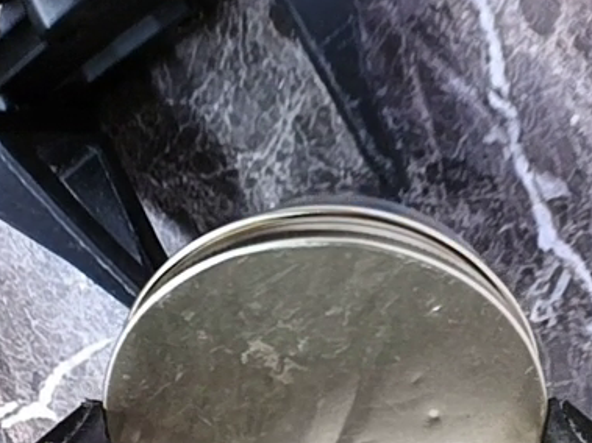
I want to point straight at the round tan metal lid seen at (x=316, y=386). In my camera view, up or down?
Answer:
In the picture, up.
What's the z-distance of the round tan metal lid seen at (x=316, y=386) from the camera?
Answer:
About 8 centimeters.
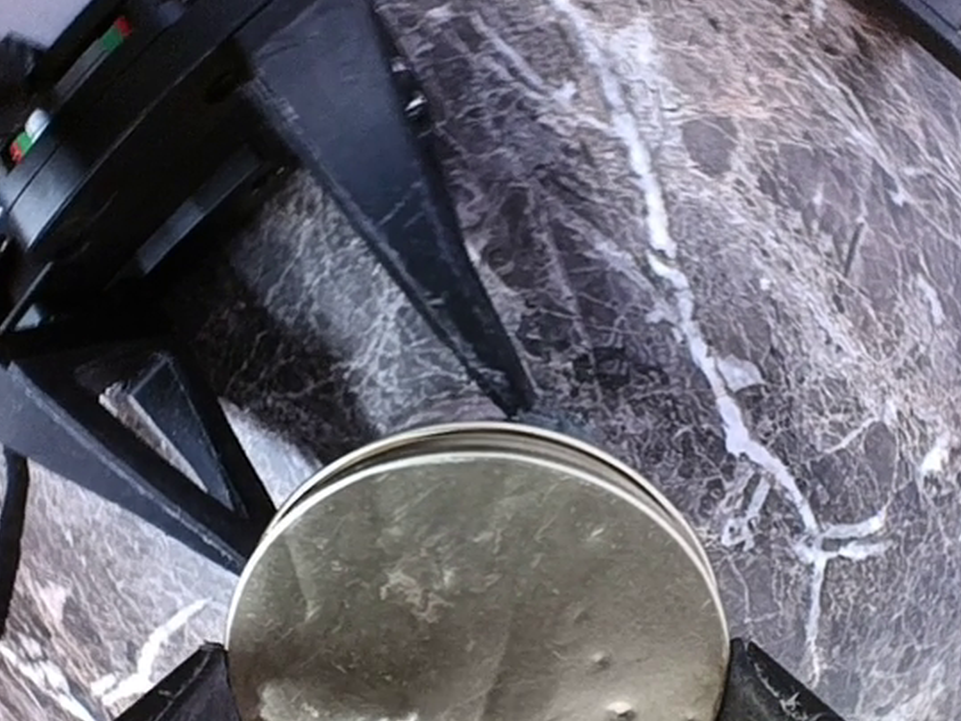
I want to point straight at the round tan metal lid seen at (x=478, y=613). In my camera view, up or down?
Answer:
In the picture, up.
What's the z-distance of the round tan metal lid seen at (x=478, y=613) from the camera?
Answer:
About 8 centimeters.
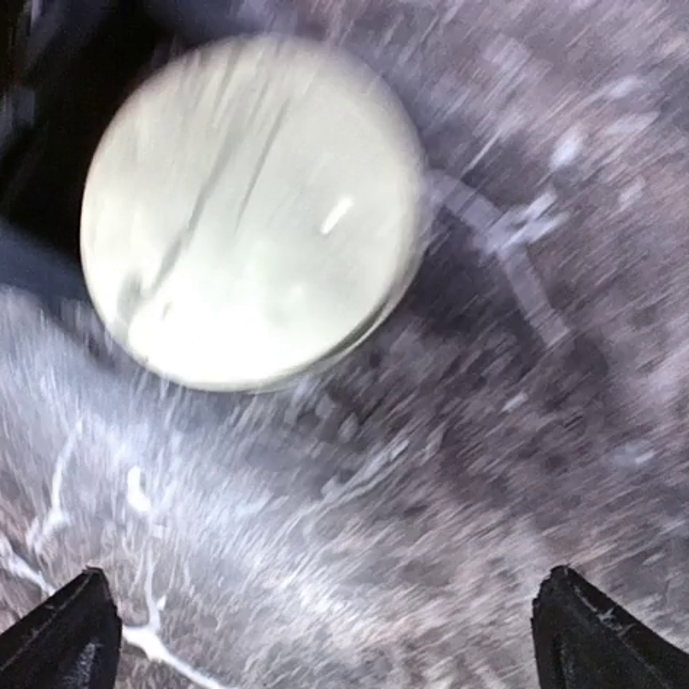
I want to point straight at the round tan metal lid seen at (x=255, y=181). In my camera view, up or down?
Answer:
In the picture, up.
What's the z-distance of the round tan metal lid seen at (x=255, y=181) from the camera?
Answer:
About 11 centimeters.
